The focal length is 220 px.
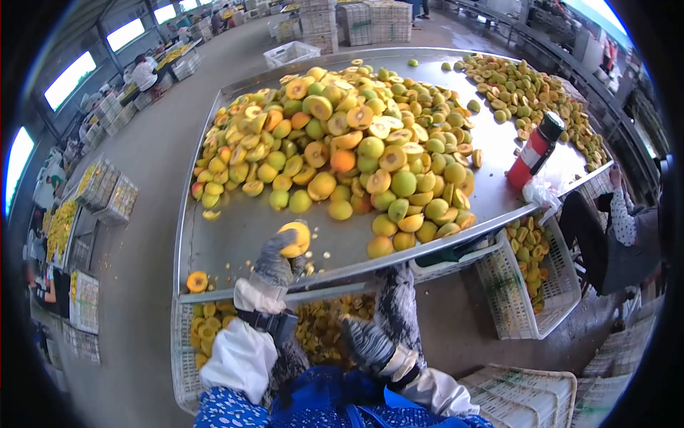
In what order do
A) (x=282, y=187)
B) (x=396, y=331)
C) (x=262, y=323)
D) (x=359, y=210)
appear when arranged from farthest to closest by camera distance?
1. (x=282, y=187)
2. (x=359, y=210)
3. (x=396, y=331)
4. (x=262, y=323)

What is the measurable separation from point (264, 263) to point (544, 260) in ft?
3.76

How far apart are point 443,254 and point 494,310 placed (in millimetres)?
458

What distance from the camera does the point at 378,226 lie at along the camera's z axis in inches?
19.92

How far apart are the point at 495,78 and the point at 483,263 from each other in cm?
95.2

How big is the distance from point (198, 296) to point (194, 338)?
337 mm

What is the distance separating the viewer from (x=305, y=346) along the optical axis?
1.958 feet

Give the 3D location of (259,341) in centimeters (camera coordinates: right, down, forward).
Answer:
(-12.3, 19.7, 27.3)

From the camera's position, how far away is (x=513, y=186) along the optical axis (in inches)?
21.40

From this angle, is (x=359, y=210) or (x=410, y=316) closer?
(x=410, y=316)

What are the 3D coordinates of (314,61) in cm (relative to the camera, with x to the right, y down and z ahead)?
(-14.7, -81.2, 99.2)

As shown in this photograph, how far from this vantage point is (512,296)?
596 millimetres

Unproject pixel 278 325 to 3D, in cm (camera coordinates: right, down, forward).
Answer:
(-10.8, 19.7, 32.8)

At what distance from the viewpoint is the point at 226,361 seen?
0.23 metres

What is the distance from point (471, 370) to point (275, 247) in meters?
0.92

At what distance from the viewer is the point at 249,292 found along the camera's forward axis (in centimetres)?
30.1

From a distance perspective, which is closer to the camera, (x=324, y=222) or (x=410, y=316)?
(x=410, y=316)

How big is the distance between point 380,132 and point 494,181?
0.41m

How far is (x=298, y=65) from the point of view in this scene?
0.98m

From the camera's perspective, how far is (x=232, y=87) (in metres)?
1.01

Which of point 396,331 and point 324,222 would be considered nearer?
point 396,331

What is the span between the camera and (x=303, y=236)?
35.9 centimetres

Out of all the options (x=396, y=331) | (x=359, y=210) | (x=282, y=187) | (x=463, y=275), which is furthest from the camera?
(x=463, y=275)
